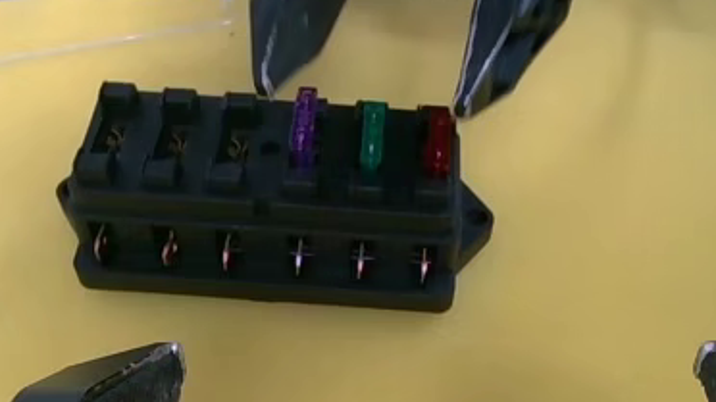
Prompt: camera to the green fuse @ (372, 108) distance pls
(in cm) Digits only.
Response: 18.0

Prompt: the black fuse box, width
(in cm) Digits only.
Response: 4.9

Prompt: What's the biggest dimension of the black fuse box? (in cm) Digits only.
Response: 10.5

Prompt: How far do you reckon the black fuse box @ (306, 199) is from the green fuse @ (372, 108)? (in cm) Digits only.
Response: 2.7

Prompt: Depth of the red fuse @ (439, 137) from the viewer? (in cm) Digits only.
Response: 17.8

